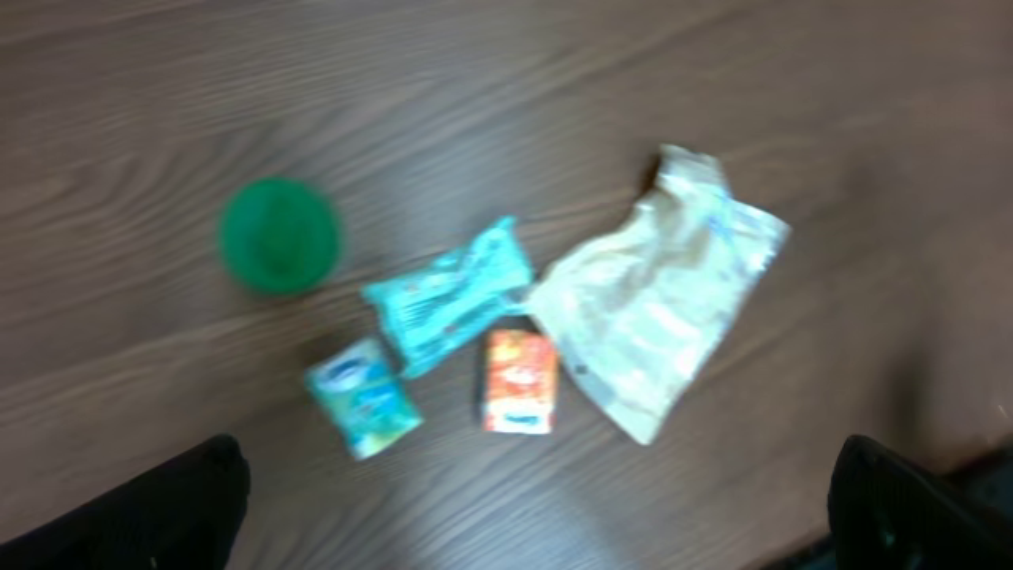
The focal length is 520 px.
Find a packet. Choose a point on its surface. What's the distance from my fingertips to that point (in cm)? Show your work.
Where the fingertips would meet: pixel (502, 468), depth ≈ 9.5 cm
Packet: pixel (353, 385), depth ≈ 34.9 cm
Forward = object depth − fingertip depth = 34.9 − 9.5 = 25.4 cm
Right of the fingertips ≈ -10.4 cm
Down from the fingertips ≈ 3.4 cm
Straight-line distance = √(forward² + right² + down²) = √(25.4² + (-10.4)² + 3.4²) = 27.7 cm
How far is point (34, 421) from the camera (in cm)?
33.7
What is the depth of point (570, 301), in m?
0.397
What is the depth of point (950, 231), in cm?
50.0
